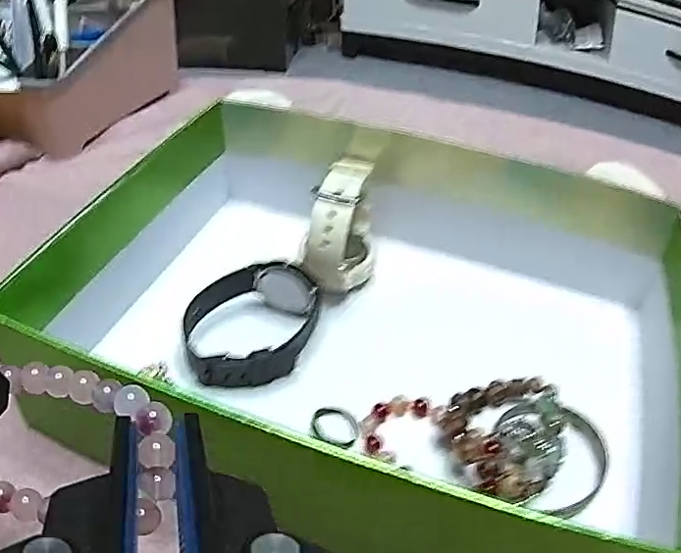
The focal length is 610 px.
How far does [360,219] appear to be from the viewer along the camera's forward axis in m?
0.341

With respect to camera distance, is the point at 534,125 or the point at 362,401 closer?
the point at 362,401

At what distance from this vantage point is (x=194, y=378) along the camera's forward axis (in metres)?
0.271

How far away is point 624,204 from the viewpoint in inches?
11.81

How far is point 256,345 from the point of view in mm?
293

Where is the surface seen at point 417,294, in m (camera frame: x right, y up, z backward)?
(0.043, -0.010, -0.331)

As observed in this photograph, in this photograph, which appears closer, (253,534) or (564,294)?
(253,534)

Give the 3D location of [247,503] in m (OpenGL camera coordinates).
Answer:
(-0.014, -0.037, -0.094)

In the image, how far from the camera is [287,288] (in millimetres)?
299

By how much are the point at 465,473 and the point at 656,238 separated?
170mm

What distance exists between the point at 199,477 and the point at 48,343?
118 mm

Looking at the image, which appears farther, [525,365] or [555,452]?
[525,365]

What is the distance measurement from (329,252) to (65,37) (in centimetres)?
30.0

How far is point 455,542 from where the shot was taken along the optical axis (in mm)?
171

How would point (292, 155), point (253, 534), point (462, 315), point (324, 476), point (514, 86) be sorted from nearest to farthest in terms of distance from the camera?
1. point (253, 534)
2. point (324, 476)
3. point (462, 315)
4. point (292, 155)
5. point (514, 86)

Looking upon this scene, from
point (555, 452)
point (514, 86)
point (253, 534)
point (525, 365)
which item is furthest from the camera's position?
point (514, 86)

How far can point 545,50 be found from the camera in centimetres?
167.2

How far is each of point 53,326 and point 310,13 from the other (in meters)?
1.871

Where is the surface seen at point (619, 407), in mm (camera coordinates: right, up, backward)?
(146, -63, -279)

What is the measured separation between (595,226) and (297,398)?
18.6 centimetres

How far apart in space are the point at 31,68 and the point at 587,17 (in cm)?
174.8

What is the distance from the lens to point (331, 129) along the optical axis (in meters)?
0.334

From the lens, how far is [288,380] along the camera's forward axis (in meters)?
0.278
